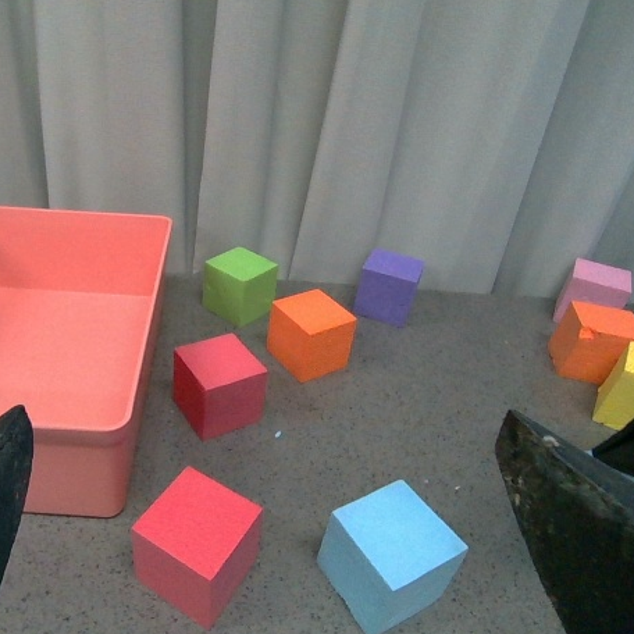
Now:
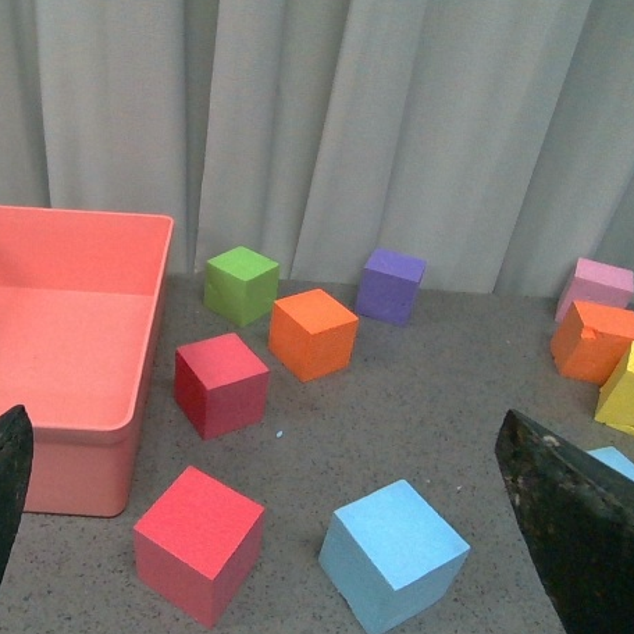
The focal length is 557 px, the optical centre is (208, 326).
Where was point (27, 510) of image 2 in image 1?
[26, 511]
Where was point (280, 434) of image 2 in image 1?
[278, 434]
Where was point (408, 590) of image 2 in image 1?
[406, 590]
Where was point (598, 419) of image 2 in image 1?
[596, 419]
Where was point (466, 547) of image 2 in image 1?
[464, 547]
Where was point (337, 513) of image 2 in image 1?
[335, 514]
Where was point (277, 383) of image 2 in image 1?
[275, 383]
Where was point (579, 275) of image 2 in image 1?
[577, 276]
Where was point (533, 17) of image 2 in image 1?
[530, 18]
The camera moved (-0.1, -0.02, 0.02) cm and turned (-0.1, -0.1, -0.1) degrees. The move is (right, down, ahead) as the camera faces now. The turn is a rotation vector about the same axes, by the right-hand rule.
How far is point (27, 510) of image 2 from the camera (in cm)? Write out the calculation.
Same point in image 1: (26, 511)
Lens distortion: small
Corrected for the turn = (26, 511) rotated by (0.1, 0.1, 0.1) degrees = (27, 509)
Shift in y = 509 − 510 = -1 px, too small to triangulate
Estimated depth ≈ 40.2 cm
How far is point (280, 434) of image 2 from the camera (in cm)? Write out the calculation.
Same point in image 1: (278, 434)
Lens distortion: small
Corrected for the turn = (278, 434) rotated by (0.1, 0.1, 0.1) degrees = (279, 433)
Shift in x = 279 − 280 = -1 px, too small to triangulate
Estimated depth ≈ 48.9 cm
